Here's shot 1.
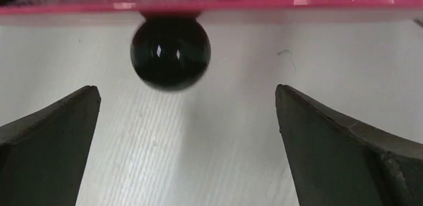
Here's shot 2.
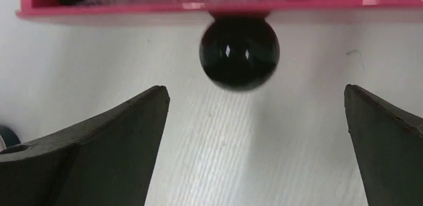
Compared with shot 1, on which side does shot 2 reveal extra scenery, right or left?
left
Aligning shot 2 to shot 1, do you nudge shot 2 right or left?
left
